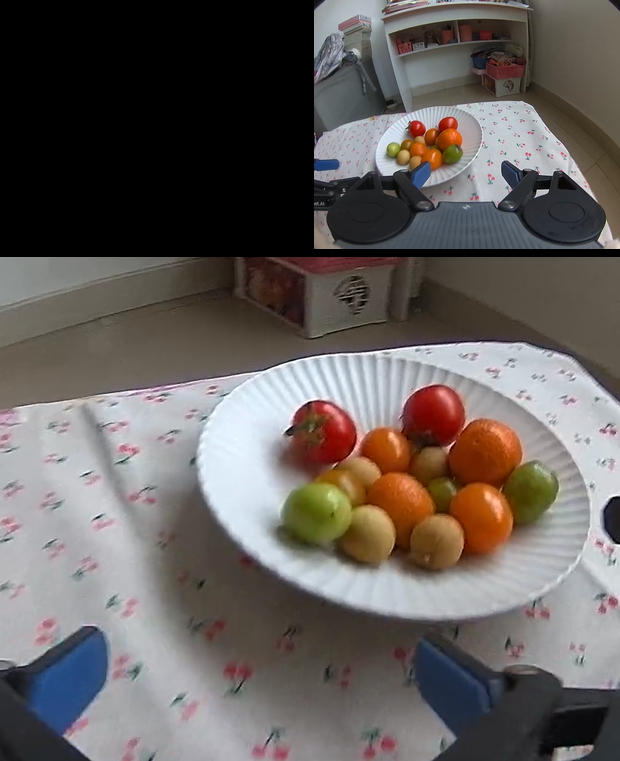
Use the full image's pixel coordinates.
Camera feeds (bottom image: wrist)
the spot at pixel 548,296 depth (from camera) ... 105.8 cm.
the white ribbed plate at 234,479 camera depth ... 27.3 cm.
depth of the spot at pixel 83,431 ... 33.7 cm.
